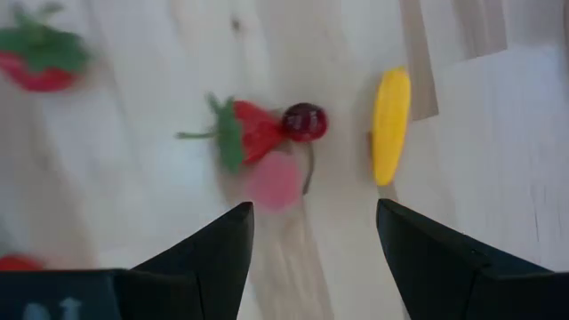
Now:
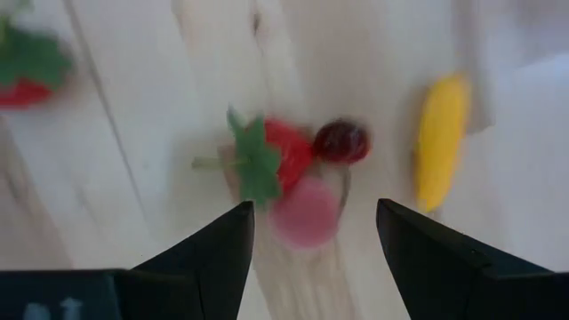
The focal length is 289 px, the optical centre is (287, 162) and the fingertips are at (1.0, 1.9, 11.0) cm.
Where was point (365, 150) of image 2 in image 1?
[324, 129]
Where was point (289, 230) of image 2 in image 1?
[258, 197]
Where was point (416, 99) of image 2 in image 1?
[369, 88]
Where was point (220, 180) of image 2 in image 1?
[203, 152]
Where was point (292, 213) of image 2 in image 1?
[262, 182]
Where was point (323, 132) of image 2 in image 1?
[287, 113]
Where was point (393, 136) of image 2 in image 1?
[351, 119]
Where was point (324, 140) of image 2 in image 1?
[289, 120]
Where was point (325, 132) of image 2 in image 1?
[290, 114]
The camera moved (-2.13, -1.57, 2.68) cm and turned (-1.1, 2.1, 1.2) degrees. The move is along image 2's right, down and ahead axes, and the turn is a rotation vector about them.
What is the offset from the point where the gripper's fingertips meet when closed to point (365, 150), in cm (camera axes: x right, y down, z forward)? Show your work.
Match in image 1: (324, 129)
Lens distortion: small
With the camera's turn undone = (324, 129) rotated by (1.1, -2.1, -1.2) degrees = (313, 123)
Shift in x = 313 - 365 = -52 px
Pixels from centre = 313 - 287 = 26 px
Depth = (focal length * move right - pixels from centre * move ahead) / shift = (289 * (-2.13) - 26 * 2.68) / (-52) = (-615.57 - 69.68) / (-52) = -685.25 / (-52) = 13.2 cm
Right of the camera = (x - centre x) * depth / focal length = (365 - 287) * 13.2 / 289 = 3.6 cm
Down from the camera = (y - centre y) * depth / focal length = (150 - 162) * 13.2 / 289 = -0.5 cm
From the fingertips = (right, down, depth) - fingertips = (3.6, -0.5, 13.2) - (1.0, 1.9, 11.0) = (2.6, -2.4, 2.2) cm
If I closed now, would that point be between the fingertips? no
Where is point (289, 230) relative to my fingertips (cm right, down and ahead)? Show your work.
Match in image 1: (258, 197)
Lens distortion: small
With the camera's turn undone = (258, 197) rotated by (1.1, -2.1, -1.2) degrees = (248, 192)
Shift in x = 248 - 289 = -41 px
Pixels from centre = 248 - 287 = -39 px
Depth = (focal length * move right - pixels from centre * move ahead) / shift = (289 * (-2.13) - (-39) * 2.68) / (-41) = (-615.57 - (-104.52)) / (-41) = -511.05 / (-41) = 12.5 cm
Right of the camera = (x - centre x) * depth / focal length = (289 - 287) * 12.5 / 289 = 0.1 cm
Down from the camera = (y - centre y) * depth / focal length = (230 - 162) * 12.5 / 289 = 2.9 cm
From the fingertips = (right, down, depth) - fingertips = (0.1, 2.9, 12.5) - (1.0, 1.9, 11.0) = (-0.9, 1.0, 1.5) cm
If I closed now, would that point be between the fingertips? maybe
